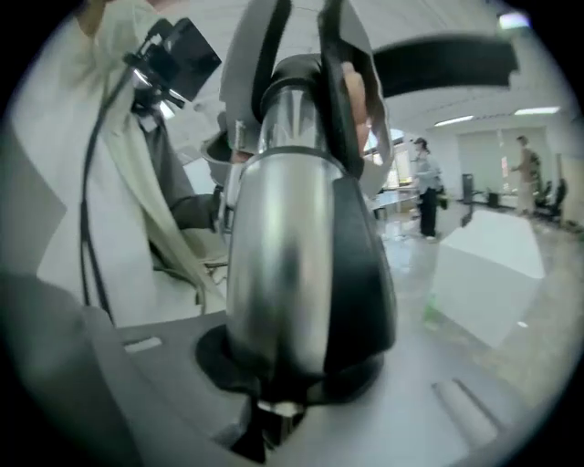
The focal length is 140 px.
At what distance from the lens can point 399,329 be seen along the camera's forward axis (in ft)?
2.347
